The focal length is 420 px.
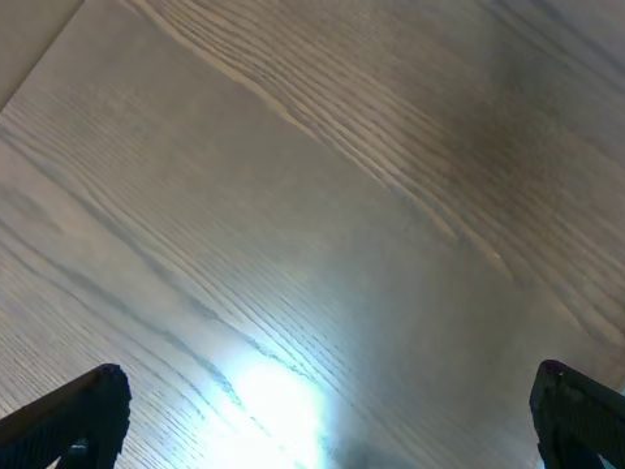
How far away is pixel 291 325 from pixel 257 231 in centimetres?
9.4

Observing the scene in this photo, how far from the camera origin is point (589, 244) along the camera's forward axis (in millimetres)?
373

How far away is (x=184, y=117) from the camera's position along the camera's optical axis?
42.3cm

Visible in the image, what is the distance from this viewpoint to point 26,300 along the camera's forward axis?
1.395 feet

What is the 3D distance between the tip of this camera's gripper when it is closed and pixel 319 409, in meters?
0.317

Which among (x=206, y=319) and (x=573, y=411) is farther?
(x=206, y=319)

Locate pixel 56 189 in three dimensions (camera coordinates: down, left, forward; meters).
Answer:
(-0.046, 0.259, 0.431)

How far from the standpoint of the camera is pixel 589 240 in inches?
14.68

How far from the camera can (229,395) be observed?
396 millimetres

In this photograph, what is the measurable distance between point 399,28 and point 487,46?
0.282 ft

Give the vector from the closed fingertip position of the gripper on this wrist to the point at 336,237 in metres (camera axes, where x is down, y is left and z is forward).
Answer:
(-0.031, -0.022, 0.302)

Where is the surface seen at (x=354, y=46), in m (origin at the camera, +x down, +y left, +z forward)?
(-0.183, -0.041, 0.410)

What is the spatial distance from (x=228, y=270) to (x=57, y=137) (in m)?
0.227

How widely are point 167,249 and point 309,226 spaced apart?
0.461 ft

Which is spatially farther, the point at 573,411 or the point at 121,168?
the point at 121,168

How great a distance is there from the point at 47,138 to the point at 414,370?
1.414ft

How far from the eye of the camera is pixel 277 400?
39.1 cm

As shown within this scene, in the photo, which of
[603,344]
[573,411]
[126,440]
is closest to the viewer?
[573,411]

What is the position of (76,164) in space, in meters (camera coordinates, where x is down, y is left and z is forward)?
(-0.071, 0.240, 0.431)

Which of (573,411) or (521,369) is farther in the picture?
(521,369)

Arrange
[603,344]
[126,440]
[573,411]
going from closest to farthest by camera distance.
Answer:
1. [573,411]
2. [603,344]
3. [126,440]

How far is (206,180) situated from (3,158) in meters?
0.220

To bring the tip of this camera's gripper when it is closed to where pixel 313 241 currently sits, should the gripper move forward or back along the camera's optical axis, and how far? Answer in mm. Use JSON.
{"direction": "forward", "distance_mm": 304}

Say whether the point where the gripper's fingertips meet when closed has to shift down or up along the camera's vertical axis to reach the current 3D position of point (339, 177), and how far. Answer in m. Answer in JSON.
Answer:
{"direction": "up", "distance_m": 0.088}

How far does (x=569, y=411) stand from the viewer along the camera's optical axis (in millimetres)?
80

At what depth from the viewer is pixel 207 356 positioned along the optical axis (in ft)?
1.316

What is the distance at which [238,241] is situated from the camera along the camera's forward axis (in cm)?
40.7
